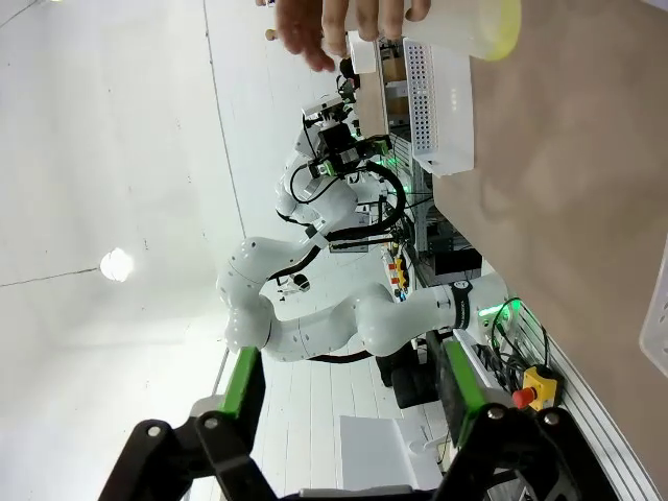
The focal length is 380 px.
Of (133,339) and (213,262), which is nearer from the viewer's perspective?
(133,339)

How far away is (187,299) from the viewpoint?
4105 mm

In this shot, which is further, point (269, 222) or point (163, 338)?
point (269, 222)

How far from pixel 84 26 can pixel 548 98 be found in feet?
15.622

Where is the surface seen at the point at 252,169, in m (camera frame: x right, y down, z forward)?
(-0.949, -0.963, 4.099)

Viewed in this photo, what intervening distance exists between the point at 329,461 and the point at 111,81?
4274 mm

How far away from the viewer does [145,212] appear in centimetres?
405.5

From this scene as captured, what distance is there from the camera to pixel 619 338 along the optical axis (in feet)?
1.047

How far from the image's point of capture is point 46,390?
2.617m

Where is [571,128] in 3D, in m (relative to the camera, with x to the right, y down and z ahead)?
(0.274, -0.148, 0.364)

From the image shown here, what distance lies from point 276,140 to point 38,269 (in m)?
3.072

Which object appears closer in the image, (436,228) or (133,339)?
(436,228)

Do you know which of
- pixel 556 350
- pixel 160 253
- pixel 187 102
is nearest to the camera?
pixel 556 350

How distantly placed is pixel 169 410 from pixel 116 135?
303.5cm

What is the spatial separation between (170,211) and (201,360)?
6.254ft

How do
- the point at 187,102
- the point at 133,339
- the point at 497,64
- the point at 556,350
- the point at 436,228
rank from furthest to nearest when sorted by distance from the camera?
the point at 187,102
the point at 133,339
the point at 436,228
the point at 556,350
the point at 497,64

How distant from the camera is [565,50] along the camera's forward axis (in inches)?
13.01

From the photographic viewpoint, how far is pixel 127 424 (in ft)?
7.875

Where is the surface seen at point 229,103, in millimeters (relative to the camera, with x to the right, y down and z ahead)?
(-1166, -1644, 3765)

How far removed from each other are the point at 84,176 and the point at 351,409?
3.896 m

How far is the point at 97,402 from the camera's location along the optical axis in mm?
2577

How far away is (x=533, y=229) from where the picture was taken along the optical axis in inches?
19.63

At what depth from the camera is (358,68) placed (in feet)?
5.246
